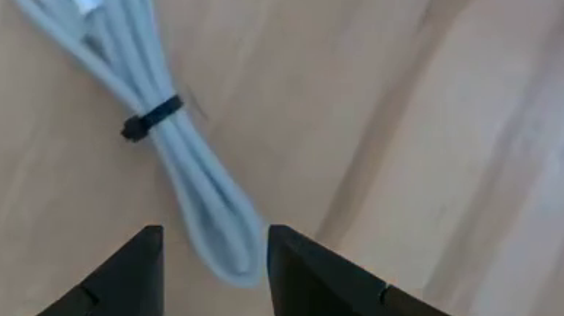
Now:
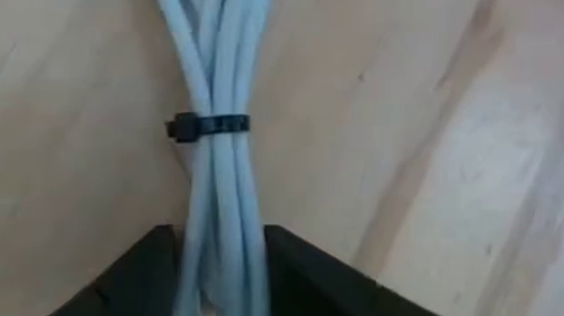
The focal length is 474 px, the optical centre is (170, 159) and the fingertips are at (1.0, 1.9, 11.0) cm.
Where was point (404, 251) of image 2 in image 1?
[377, 199]
